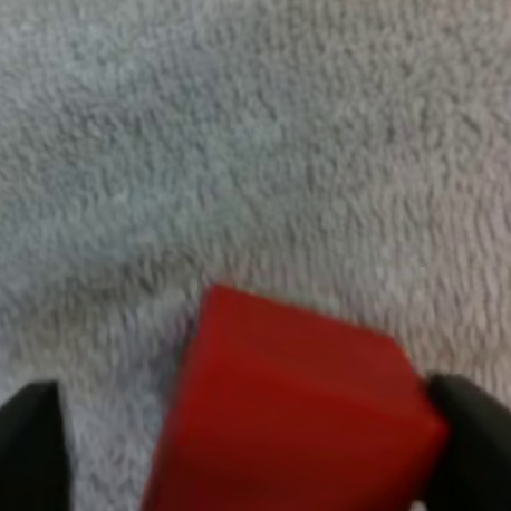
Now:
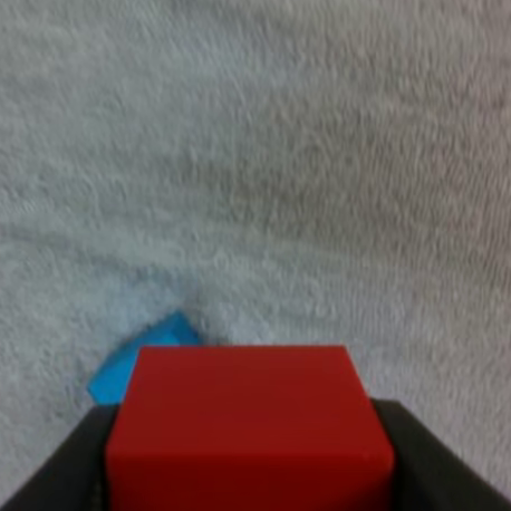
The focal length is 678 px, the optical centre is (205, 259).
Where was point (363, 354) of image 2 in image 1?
out of view
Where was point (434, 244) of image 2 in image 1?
out of view
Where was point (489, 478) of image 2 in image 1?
out of view
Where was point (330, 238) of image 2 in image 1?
out of view
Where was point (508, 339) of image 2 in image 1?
out of view
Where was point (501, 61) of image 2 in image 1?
out of view
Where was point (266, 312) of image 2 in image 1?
out of view
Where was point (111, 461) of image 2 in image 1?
on the gripper
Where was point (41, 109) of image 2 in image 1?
out of view
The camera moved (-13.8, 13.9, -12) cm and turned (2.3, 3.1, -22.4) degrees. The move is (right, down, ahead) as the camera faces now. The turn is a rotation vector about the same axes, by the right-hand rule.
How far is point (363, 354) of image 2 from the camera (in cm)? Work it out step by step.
Same point in image 1: out of view, so can't triangulate
Estimated depth ≈ 29.2 cm
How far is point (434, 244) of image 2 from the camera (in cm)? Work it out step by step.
Same point in image 1: out of view, so can't triangulate
Estimated depth ≈ 28.1 cm
